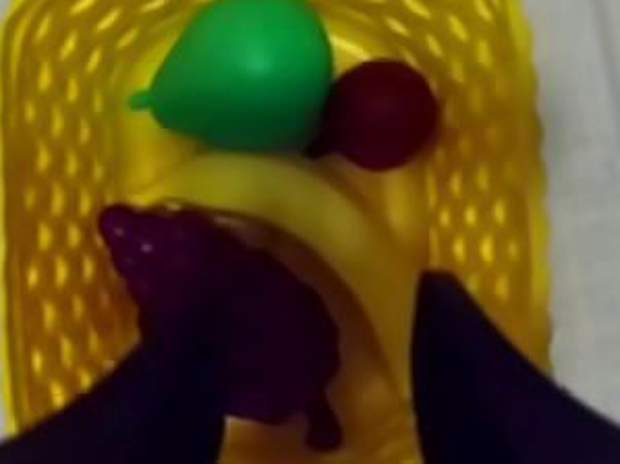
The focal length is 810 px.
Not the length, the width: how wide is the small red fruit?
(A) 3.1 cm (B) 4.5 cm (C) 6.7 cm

B

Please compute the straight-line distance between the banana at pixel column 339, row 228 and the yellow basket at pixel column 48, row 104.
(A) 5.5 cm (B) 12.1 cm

B

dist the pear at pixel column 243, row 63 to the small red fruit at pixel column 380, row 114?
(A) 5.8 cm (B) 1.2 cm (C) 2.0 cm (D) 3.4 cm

A

